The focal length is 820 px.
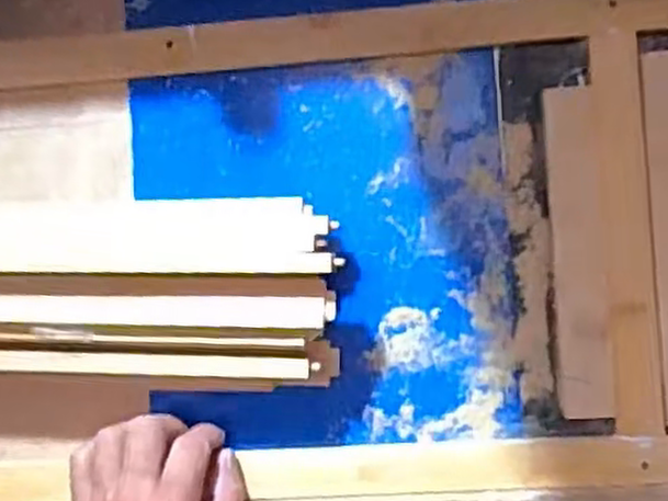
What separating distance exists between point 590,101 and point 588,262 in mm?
99

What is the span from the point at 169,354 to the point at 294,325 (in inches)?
3.32

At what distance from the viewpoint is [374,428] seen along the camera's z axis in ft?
1.720

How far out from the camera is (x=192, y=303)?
1.588 ft

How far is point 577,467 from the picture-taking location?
19.76 inches

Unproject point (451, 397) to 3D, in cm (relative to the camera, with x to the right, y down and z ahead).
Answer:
(7.4, 9.3, 51.9)

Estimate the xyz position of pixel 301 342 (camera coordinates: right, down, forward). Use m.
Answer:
(-0.019, 0.053, 0.475)

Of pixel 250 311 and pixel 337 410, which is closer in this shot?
pixel 250 311

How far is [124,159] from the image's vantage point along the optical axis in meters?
0.537

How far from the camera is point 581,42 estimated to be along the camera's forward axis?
1.640 ft

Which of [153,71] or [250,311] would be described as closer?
[250,311]

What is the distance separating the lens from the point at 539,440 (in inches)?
19.98

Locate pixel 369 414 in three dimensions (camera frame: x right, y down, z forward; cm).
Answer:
(2.2, 10.5, 52.5)

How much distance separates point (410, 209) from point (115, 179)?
19.3 cm

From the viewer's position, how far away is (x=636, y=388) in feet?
1.629

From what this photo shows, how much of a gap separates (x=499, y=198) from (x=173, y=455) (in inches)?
9.92

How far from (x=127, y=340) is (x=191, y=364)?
4.1 centimetres

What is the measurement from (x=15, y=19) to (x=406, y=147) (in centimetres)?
26.9

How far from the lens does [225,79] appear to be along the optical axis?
526mm

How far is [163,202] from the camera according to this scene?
1.750 ft
